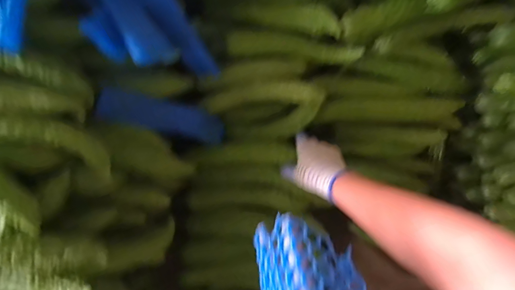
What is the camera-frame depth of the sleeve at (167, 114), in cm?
51.5
